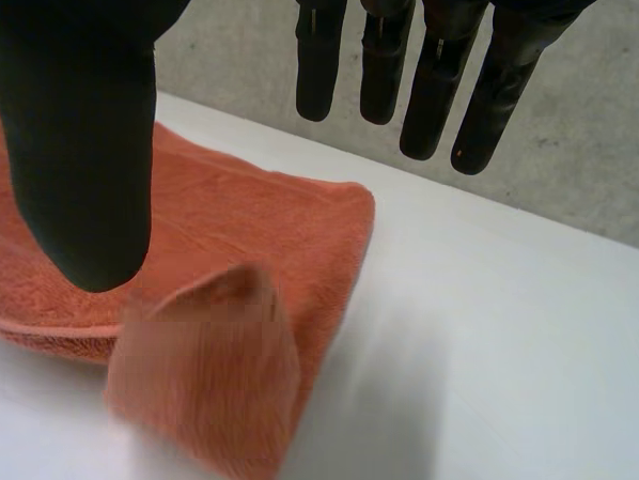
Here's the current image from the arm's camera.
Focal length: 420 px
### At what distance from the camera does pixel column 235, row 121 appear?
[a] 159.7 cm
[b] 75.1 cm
b

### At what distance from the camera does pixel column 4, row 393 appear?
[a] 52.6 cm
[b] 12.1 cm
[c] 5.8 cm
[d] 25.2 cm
d

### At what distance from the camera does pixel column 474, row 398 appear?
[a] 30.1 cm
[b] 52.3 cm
a

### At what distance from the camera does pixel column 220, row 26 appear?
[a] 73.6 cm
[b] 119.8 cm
a

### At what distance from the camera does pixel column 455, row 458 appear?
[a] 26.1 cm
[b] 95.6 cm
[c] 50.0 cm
a

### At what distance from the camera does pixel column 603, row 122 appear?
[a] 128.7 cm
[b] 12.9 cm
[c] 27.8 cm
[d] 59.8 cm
d

